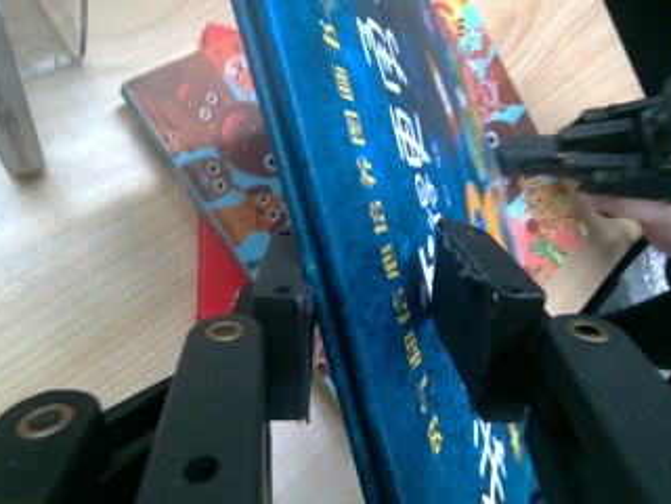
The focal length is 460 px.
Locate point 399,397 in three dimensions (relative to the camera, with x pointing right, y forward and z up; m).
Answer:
(0.013, 0.090, -0.029)

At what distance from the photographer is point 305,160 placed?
0.083 meters

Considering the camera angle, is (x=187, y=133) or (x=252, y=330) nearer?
(x=252, y=330)

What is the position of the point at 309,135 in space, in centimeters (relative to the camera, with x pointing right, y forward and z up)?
(-0.5, 8.4, 2.2)

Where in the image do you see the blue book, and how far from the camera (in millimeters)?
(391,158), 130 millimeters

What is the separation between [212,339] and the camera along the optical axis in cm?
7.0

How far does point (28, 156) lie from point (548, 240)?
34.8 cm

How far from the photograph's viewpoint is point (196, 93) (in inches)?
9.40

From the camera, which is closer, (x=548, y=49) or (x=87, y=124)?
(x=87, y=124)

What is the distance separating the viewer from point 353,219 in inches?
3.61

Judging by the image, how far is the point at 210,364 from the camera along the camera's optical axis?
0.211ft

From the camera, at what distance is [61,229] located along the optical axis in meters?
0.221

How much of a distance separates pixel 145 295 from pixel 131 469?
18.8 cm

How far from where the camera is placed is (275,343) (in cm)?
7.8

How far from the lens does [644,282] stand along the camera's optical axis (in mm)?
459

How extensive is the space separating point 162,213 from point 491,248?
0.645 ft

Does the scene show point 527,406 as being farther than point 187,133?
No

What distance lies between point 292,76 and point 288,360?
51 mm
